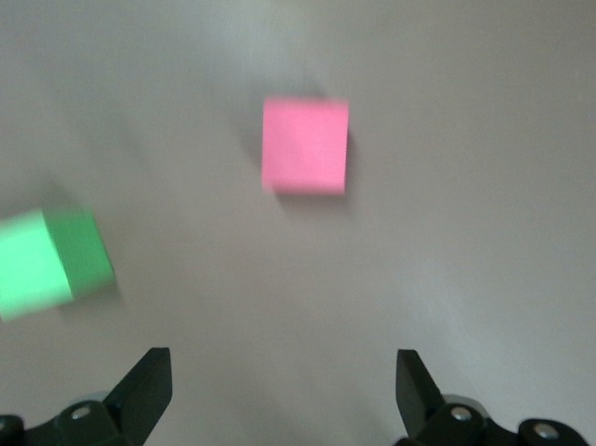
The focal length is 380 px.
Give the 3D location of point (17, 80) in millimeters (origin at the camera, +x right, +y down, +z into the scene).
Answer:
(-241, -122, 333)

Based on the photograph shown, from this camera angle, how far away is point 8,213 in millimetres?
349

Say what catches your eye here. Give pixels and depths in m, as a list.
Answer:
- loose red cube (304, 144): 0.272 m
- green cube (46, 260): 0.290 m

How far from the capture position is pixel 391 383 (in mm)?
356

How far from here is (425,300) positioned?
34.4cm

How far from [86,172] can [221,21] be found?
17.6 centimetres

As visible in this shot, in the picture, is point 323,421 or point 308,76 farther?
point 323,421

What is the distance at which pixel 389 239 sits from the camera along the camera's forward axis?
0.338m

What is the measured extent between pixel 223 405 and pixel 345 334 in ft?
0.449

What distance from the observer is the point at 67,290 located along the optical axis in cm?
29.2

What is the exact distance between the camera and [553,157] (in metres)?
0.323

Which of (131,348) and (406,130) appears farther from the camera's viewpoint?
(131,348)

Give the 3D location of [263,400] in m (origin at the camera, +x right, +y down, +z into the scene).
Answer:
(-0.033, 0.170, 0.364)

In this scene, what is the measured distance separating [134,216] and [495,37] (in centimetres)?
34.4

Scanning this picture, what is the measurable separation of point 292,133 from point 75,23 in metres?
0.217

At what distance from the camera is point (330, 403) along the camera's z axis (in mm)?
362

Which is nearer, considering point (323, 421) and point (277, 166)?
point (277, 166)

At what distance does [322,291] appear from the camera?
1.138 ft
